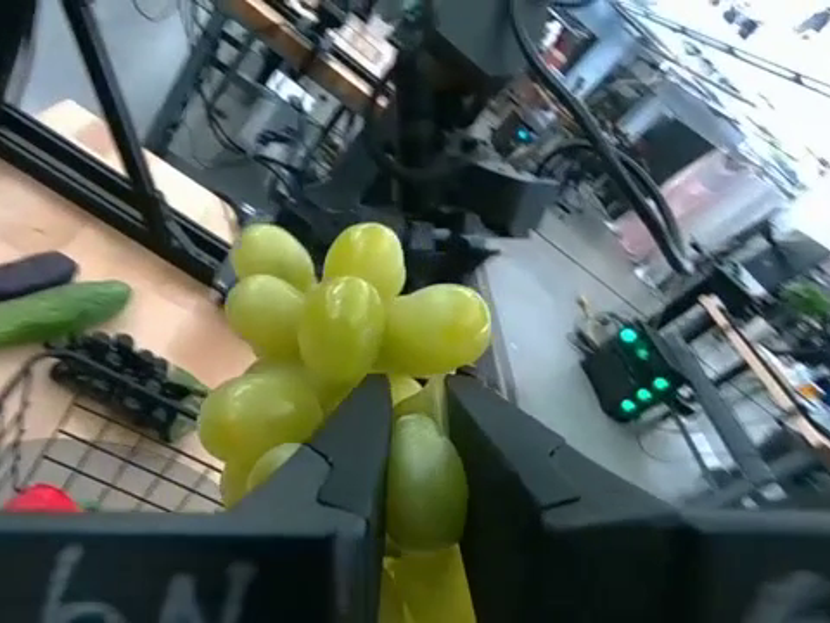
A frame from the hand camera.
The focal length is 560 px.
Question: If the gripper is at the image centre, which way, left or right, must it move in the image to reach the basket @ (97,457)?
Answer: left

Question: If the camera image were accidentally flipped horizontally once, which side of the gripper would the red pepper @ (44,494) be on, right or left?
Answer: right

